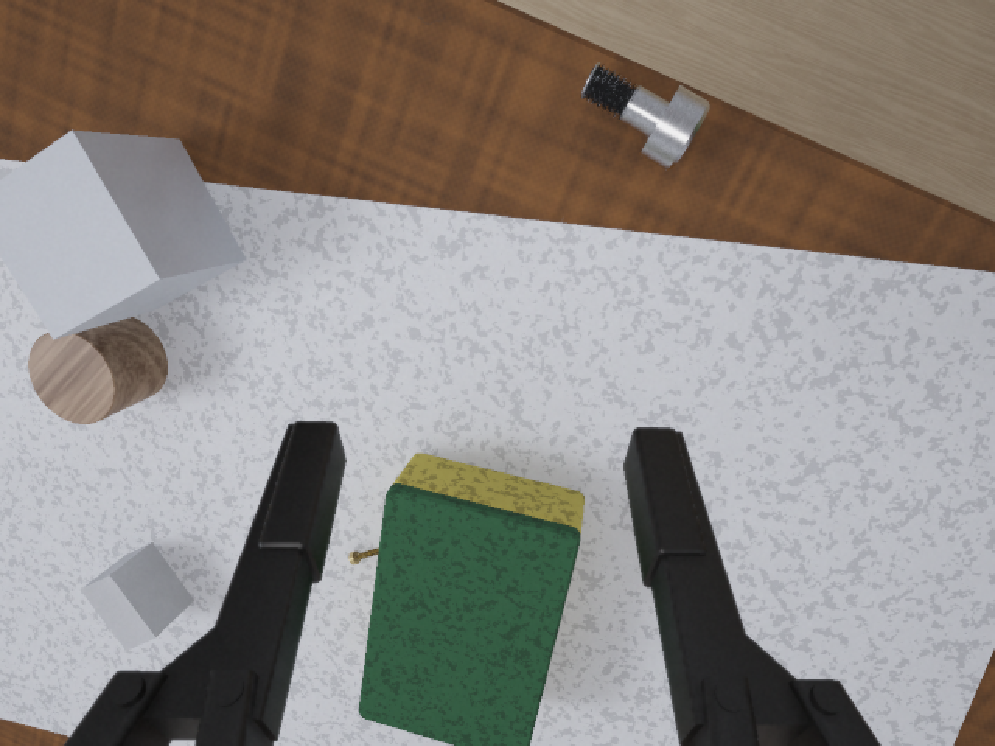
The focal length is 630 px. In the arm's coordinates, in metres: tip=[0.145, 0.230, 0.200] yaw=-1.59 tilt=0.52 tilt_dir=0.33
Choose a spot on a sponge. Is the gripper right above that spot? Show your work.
Sponge: pixel (467, 602)
Spot straight below the gripper: (539, 336)
Offset right in the picture ≈ -0.019 m
Offset up in the picture ≈ -0.095 m
Picture right, in the arm's axes = (cos(yaw), sin(yaw)) = (cos(-1.59), sin(-1.59)) = (-0.019, -1.000)
Picture up, in the arm's axes = (-sin(yaw), cos(yaw)) = (1.000, -0.019)
Move = offset right * picture right + offset up * picture up = -0.019 * (-0.019, -1.000) + (-0.095) * (1.000, -0.019) = (-0.095, 0.021) m
Goal = tip + move = (0.145, 0.230) + (-0.095, 0.021) = (0.050, 0.251) m
Length of the move = sqrt((-0.095)^2 + 0.021^2) = 0.097 m
Lined up (within 0.02 m)? 0.097 >= 0.02, so no
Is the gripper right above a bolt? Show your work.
Bolt: pixel (649, 114)
Spot straight below the gripper: (539, 336)
Offset right in the picture ≈ 0.033 m
Offset up in the picture ≈ 0.076 m
Picture right, in the arm's axes = (cos(yaw), sin(yaw)) = (cos(-1.59), sin(-1.59)) = (-0.019, -1.000)
Picture up, in the arm's axes = (-sin(yaw), cos(yaw)) = (1.000, -0.019)
Move = offset right * picture right + offset up * picture up = 0.033 * (-0.019, -1.000) + 0.076 * (1.000, -0.019) = (0.075, -0.034) m
Goal = tip + move = (0.145, 0.230) + (0.075, -0.034) = (0.220, 0.196) m
Length of the move = sqrt(0.075^2 + (-0.034)^2) = 0.082 m
Lined up (within 0.02 m)? 0.082 >= 0.02, so no
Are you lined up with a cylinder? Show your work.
Cylinder: pixel (98, 370)
Spot straight below the gripper: (539, 336)
Offset right in the picture ≈ -0.164 m
Offset up in the picture ≈ -0.017 m
Picture right, in the arm's axes = (cos(yaw), sin(yaw)) = (cos(-1.59), sin(-1.59)) = (-0.019, -1.000)
Picture up, in the arm's axes = (-sin(yaw), cos(yaw)) = (1.000, -0.019)
Move = offset right * picture right + offset up * picture up = -0.164 * (-0.019, -1.000) + (-0.017) * (1.000, -0.019) = (-0.014, 0.164) m
Goal = tip + move = (0.145, 0.230) + (-0.014, 0.164) = (0.131, 0.394) m
Length of the move = sqrt((-0.014)^2 + 0.164^2) = 0.165 m
Lined up (within 0.02 m)? 0.165 >= 0.02, so no
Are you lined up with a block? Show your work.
Block: pixel (109, 229)
Spot straight below the gripper: (539, 336)
Offset right in the picture ≈ -0.132 m
Offset up in the picture ≈ 0.038 m
Picture right, in the arm's axes = (cos(yaw), sin(yaw)) = (cos(-1.59), sin(-1.59)) = (-0.019, -1.000)
Picture up, in the arm's axes = (-sin(yaw), cos(yaw)) = (1.000, -0.019)
Move = offset right * picture right + offset up * picture up = -0.132 * (-0.019, -1.000) + 0.038 * (1.000, -0.019) = (0.041, 0.131) m
Goal = tip + move = (0.145, 0.230) + (0.041, 0.131) = (0.186, 0.361) m
Length of the move = sqrt(0.041^2 + 0.131^2) = 0.137 m
Lined up (within 0.02 m)? 0.137 >= 0.02, so no
